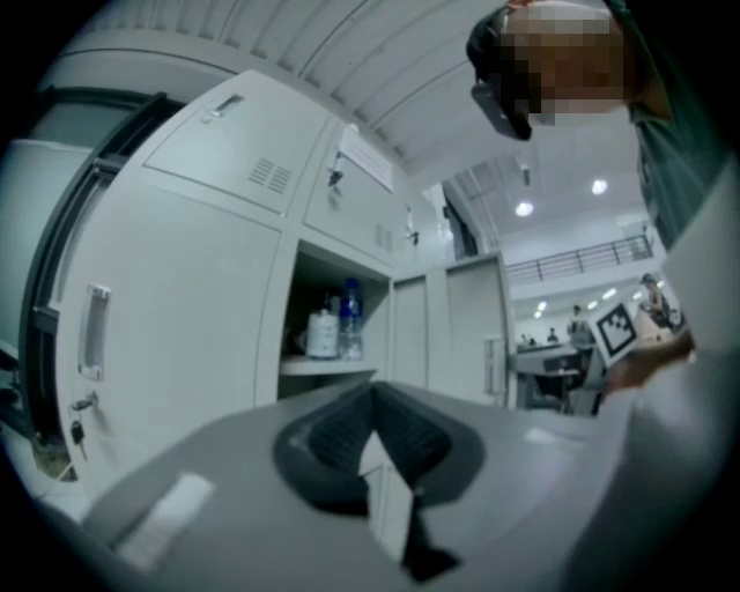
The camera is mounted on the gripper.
Next, the distance between the surface at (332, 194) and the surface at (504, 175). In centimeters, please. Leave out the unit.

546.9

Next, the distance between the surface at (326, 318) and the surface at (394, 257). In centimeters, please. Leave out the unit.

23.5

Next, the distance between the surface at (239, 327) and the surface at (419, 221). In centimeters, please. Leave out the unit.

62.9

How much more distant than the surface at (332, 194) is the surface at (504, 175) in centimeters? Leave out the unit.

296.9

Tell me if the surface at (394, 257) is farther away than the surface at (276, 254). (Y/N)

Y

